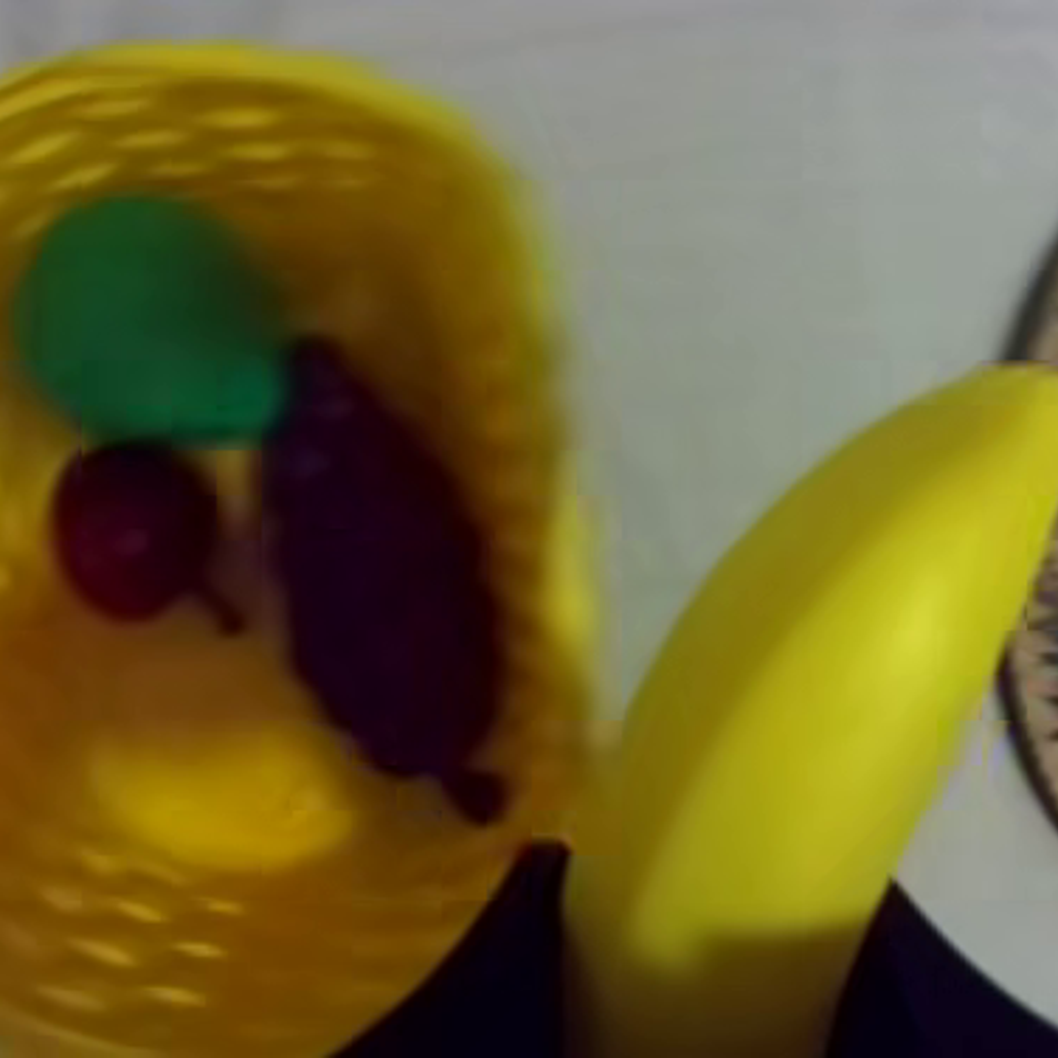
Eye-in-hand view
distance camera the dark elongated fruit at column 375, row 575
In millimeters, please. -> about 256 millimeters
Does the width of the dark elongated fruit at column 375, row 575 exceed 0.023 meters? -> yes
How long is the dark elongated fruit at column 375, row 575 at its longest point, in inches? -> about 4.4 inches
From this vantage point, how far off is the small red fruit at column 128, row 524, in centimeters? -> about 26.5 centimeters
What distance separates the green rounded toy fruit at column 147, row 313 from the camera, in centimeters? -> about 24.1 centimeters
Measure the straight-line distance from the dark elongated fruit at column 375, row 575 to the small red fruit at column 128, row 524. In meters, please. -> about 0.075 meters
